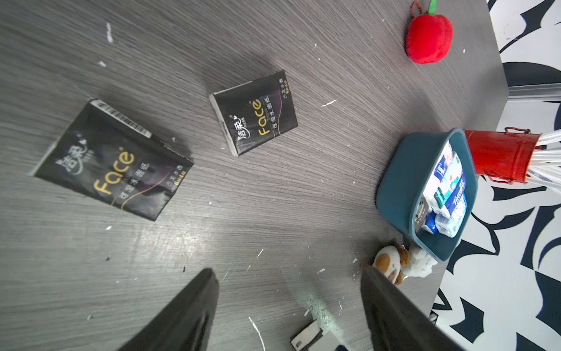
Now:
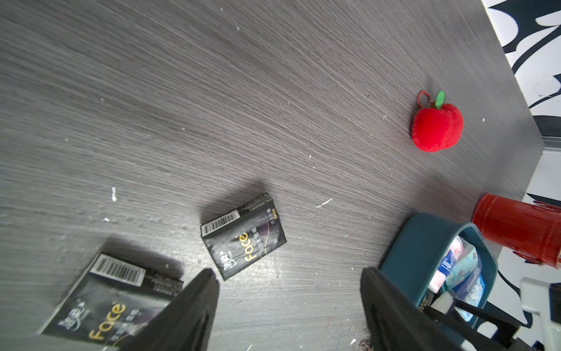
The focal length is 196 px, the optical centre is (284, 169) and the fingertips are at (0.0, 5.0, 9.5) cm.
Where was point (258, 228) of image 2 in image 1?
[271, 99]
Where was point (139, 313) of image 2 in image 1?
[151, 169]
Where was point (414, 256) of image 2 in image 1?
[410, 166]
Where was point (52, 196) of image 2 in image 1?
[33, 15]
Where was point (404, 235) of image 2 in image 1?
[400, 152]
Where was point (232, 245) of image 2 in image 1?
[246, 111]
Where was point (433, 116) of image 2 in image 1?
[427, 22]
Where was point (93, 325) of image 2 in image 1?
[97, 173]
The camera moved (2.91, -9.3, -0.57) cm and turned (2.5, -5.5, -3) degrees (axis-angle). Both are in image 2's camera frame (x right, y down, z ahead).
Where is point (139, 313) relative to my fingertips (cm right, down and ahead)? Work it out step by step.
Same point in image 1: (151, 169)
Lens distortion: small
Corrected for the turn = (151, 169) rotated by (-2.5, 5.5, 3) degrees = (177, 171)
Shift in y = 171 - 313 = -142 px
Pixels from centre = 171 - 169 = 2 px
Depth = (focal length × move down - pixels from centre × move ahead) / shift = (196 × (-9.3) - 2 × (-0.57)) / (-142) = (-1822.8 - (-1.14)) / (-142) = -1821.66 / (-142) = 12.8 cm
Right of the camera ≈ -9.5 cm
Down from the camera ≈ 8.8 cm
From the fingertips = (right, down, depth) - fingertips = (-9.5, 8.8, 12.8) - (0.0, 5.0, 9.5) = (-9.5, 3.8, 3.3) cm
Between the fingers? no
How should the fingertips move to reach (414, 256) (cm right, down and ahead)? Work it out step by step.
Same point in image 1: (410, 166)
Lens distortion: small, but non-square pixels can throw off triangulation
Estimated depth ≈ 26.3 cm
Right of the camera ≈ 17.4 cm
Down from the camera ≈ 10.9 cm
From the fingertips = (right, down, depth) - fingertips = (17.4, 10.9, 26.3) - (0.0, 5.0, 9.5) = (17.4, 5.9, 16.8) cm
Between the fingers? no
